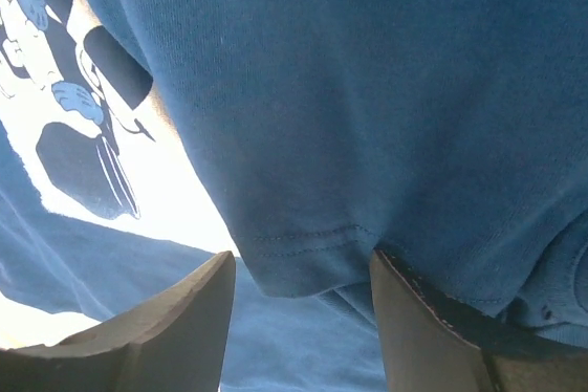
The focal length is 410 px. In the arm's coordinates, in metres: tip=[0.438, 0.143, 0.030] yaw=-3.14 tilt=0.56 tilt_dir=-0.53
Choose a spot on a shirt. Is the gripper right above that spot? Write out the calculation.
Shirt: at (313, 246)
Where the gripper would land: (304, 262)
Gap right in the picture ≈ 0.002 m
Gap up in the picture ≈ 0.006 m
Picture right, in the arm's axes = (cos(yaw), sin(yaw)) = (cos(-3.14), sin(-3.14)) = (-1.000, -0.002)
Picture up, in the arm's axes = (-sin(yaw), cos(yaw)) = (0.002, -1.000)
Move = gap right × picture right + gap up × picture up = 0.002 × (-1.000, -0.002) + 0.006 × (0.002, -1.000) = (-0.002, -0.006) m
New position = tip + move = (0.438, 0.143) + (-0.002, -0.006) = (0.436, 0.137) m
Distance to move = √((-0.002)² + (-0.006)²) = 0.006 m
Lined up (within 0.02 m)? 0.006 < 0.02, so yes
